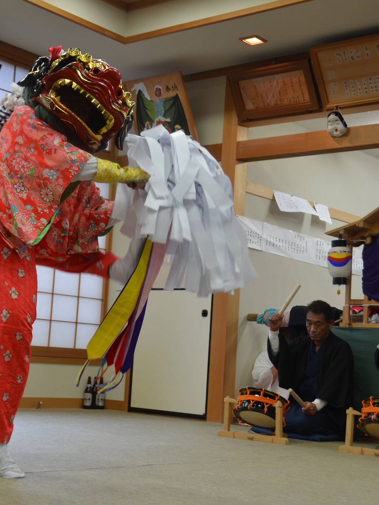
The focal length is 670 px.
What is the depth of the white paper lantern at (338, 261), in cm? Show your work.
Opposite edges: (338, 238), (338, 285)
Physical span ≈ 33.9 cm
Span in pixels = 285 − 238 = 47 px
Depth = focal length × physical span ÷ span in pixels = 670 × 33.9 ÷ 47 = 483.3 cm
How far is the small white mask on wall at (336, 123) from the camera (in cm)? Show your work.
Opposite edges: (337, 109), (337, 137)
Physical span ≈ 19.5 cm
Span in pixels = 137 − 109 = 28 px
Depth = focal length × physical span ÷ span in pixels = 670 × 19.5 ÷ 28 = 466.6 cm
